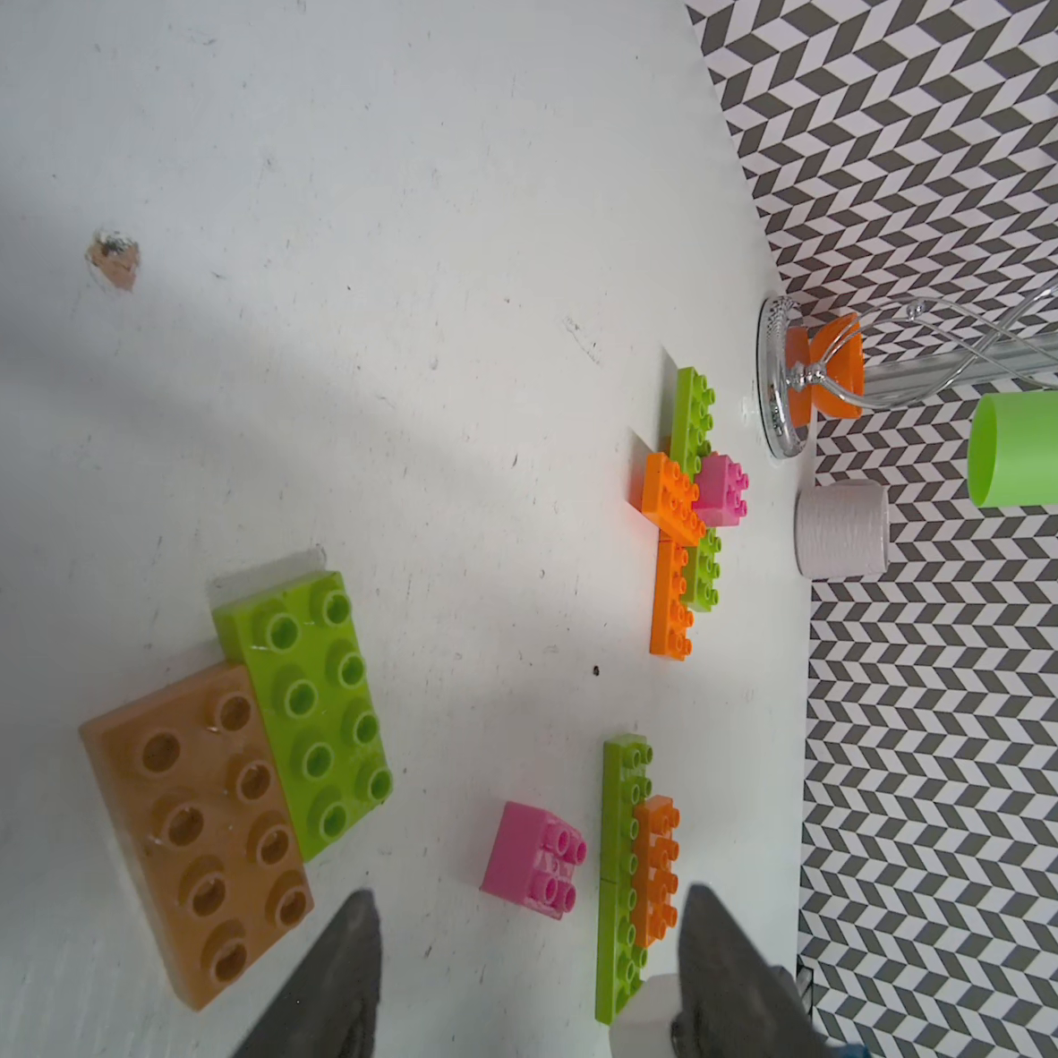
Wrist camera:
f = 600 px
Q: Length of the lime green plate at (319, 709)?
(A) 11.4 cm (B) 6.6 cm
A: B
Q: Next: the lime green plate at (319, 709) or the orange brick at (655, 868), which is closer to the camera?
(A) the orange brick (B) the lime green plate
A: B
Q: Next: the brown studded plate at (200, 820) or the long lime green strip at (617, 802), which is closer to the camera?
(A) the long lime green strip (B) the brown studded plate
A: B
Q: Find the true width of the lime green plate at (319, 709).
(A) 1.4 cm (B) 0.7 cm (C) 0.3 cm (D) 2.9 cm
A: D
